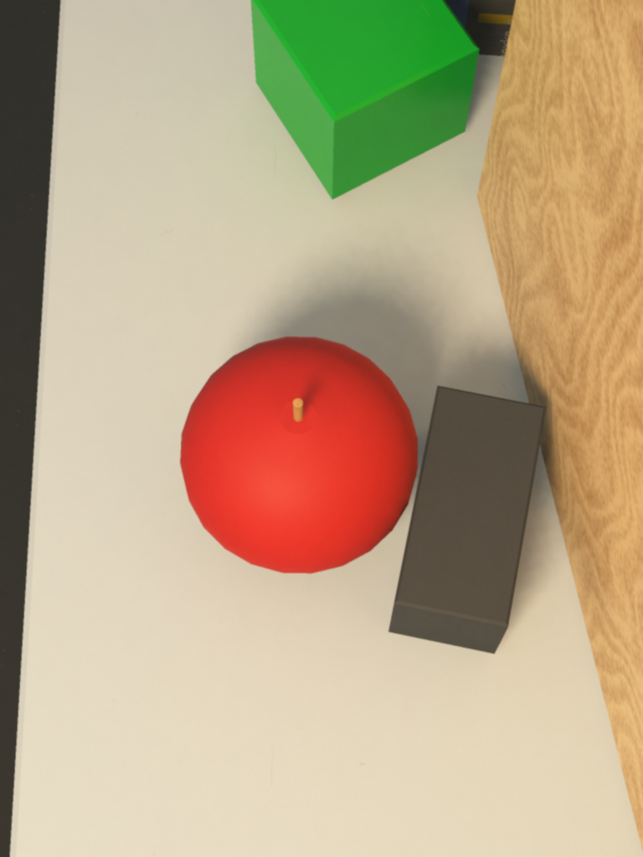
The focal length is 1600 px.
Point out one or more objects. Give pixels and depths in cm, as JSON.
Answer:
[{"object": "box", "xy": [468, 520], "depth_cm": 43.0}]

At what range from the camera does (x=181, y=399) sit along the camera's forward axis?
18.85 inches

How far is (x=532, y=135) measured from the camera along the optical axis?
1.356 feet

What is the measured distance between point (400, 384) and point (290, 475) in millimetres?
81

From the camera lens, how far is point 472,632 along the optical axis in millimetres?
434

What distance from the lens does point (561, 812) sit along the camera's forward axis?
1.437 ft

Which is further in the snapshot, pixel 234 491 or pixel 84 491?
pixel 84 491

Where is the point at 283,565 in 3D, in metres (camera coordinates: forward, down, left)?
(0.427, 0.036, 0.010)

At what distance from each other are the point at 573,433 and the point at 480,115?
134 mm

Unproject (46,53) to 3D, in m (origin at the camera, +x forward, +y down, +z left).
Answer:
(1.564, -0.366, 0.268)

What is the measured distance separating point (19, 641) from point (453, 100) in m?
0.969

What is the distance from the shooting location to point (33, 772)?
17.36 inches

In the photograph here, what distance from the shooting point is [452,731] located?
44.5cm

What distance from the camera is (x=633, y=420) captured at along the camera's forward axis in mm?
365

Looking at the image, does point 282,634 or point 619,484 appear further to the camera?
point 282,634

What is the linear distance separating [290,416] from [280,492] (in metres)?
0.020

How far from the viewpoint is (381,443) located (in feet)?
1.371

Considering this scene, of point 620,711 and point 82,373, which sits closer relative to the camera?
point 620,711
